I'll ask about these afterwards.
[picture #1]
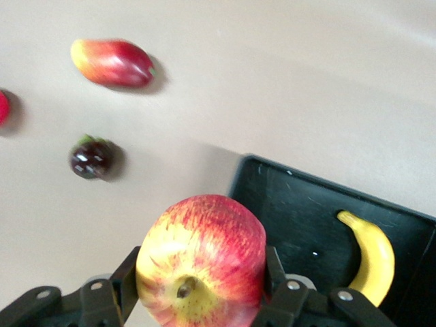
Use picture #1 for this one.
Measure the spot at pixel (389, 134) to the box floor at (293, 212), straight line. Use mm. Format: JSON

{"estimate_mm": 180}

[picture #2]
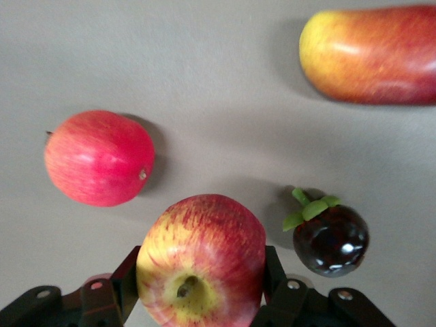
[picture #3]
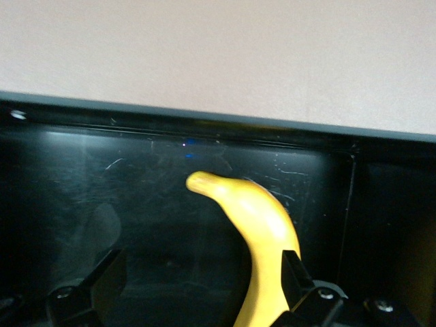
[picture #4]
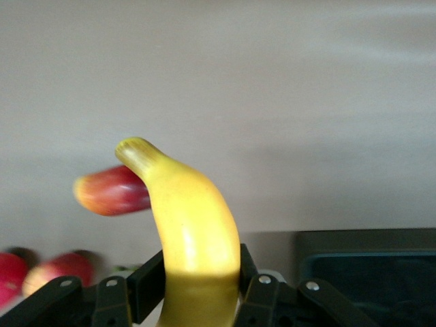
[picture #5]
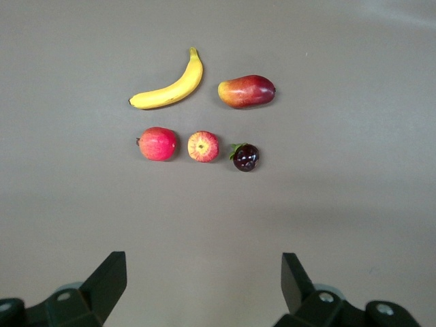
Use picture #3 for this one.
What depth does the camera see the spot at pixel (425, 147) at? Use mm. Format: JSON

{"estimate_mm": 140}

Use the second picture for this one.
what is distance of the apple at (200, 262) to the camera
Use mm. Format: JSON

{"estimate_mm": 115}

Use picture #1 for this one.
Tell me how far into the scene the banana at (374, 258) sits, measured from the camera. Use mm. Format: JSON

{"estimate_mm": 371}

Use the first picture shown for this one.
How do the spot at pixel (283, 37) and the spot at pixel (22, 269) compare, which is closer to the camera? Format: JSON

{"estimate": "spot at pixel (283, 37)"}

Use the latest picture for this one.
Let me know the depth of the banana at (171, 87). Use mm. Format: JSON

{"estimate_mm": 580}

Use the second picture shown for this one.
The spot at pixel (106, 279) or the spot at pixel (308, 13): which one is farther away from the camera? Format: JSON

{"estimate": "spot at pixel (308, 13)"}

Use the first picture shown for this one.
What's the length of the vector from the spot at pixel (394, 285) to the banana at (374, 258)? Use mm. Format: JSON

{"estimate_mm": 81}

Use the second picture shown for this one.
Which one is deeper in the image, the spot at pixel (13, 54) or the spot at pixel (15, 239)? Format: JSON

{"estimate": "spot at pixel (15, 239)"}

